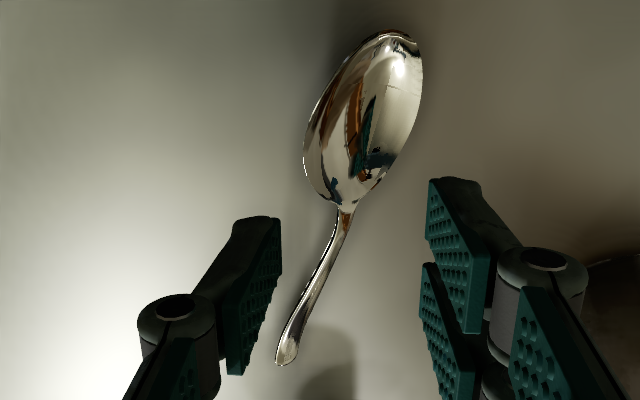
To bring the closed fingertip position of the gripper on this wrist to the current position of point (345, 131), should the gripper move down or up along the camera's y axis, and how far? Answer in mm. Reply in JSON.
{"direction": "up", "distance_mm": 43}

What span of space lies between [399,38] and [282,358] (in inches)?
7.02

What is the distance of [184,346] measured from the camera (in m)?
0.087

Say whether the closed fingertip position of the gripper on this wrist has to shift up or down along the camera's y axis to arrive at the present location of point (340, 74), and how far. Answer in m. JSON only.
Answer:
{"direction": "up", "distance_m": 0.056}

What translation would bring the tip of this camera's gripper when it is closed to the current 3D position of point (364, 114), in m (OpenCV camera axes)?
(0.006, -0.048, 0.033)

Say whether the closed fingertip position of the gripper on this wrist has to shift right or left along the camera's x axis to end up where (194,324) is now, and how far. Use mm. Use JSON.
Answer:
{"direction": "left", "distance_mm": 32}

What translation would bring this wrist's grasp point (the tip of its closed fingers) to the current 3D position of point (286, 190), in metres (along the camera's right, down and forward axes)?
(-0.020, -0.024, 0.051)

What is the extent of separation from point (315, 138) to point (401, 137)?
30 millimetres

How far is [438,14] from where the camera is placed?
0.469 feet

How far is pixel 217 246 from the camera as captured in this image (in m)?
0.194

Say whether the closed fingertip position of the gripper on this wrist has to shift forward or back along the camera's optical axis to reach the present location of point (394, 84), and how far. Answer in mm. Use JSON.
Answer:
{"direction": "forward", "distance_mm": 24}

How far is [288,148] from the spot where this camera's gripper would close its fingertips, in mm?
57

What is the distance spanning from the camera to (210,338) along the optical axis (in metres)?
0.096

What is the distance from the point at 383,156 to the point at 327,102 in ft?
0.104

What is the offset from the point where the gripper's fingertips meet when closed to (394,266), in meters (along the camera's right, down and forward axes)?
(0.026, 0.010, 0.095)

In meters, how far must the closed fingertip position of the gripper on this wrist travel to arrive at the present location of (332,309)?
0.116

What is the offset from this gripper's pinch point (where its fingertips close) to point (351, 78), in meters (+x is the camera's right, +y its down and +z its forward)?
(0.001, -0.057, 0.019)

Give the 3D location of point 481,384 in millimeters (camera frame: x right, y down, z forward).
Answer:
(33, 38, 100)

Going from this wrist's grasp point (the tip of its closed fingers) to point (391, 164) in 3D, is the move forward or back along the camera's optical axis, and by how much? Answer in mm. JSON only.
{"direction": "forward", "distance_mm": 40}

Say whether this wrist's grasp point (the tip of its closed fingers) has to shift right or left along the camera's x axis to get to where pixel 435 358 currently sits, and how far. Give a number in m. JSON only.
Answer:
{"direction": "right", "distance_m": 0.021}
